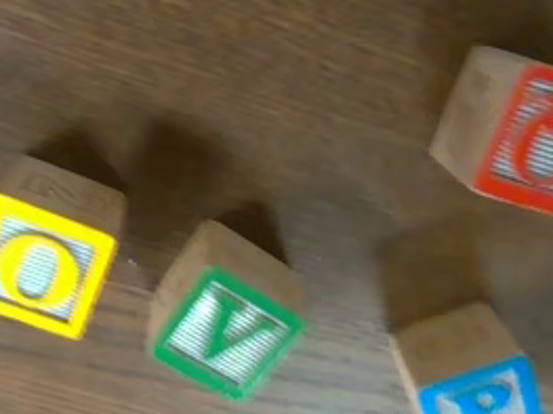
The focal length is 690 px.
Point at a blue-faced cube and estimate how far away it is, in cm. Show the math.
Location: (465, 366)
Endpoints: (412, 403), (530, 364)
Apparent size = sqrt((530 - 412)**2 + (403 - 364)**2) = 124 px
Physical size ~ 3.2 cm
Depth = focal length * physical size / apparent size = 690 * 3.2 / 124 = 17.8 cm
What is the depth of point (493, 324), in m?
0.192
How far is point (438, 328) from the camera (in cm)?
19.9
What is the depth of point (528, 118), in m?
0.147
